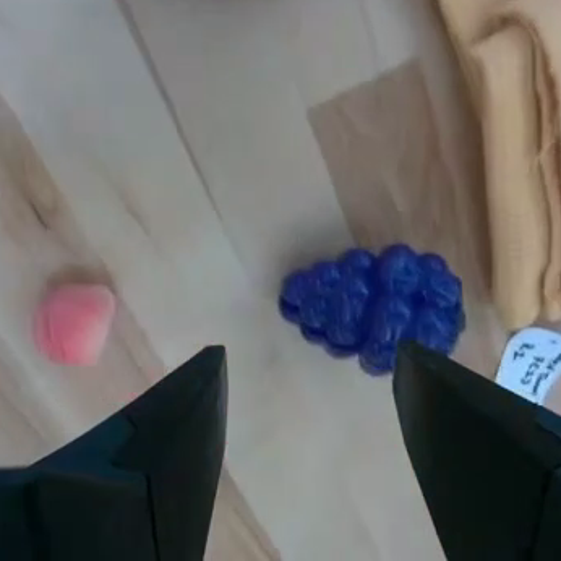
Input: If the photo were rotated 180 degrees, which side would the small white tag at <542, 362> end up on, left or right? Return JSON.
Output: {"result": "left"}
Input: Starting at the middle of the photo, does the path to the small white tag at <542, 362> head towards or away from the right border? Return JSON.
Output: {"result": "towards"}
